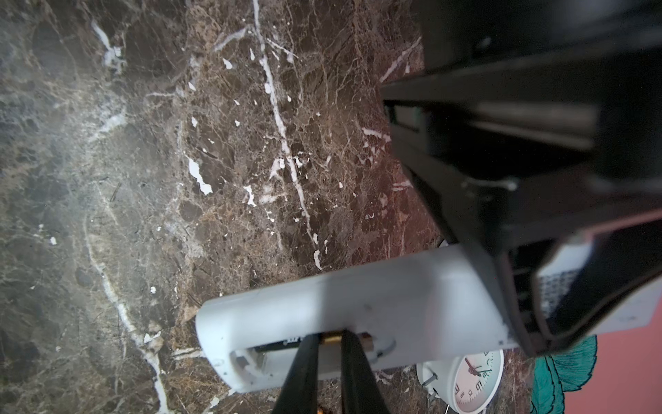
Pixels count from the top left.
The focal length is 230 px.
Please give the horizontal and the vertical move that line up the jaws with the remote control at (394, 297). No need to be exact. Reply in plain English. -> 0.02 m right and 0.03 m up should do it.
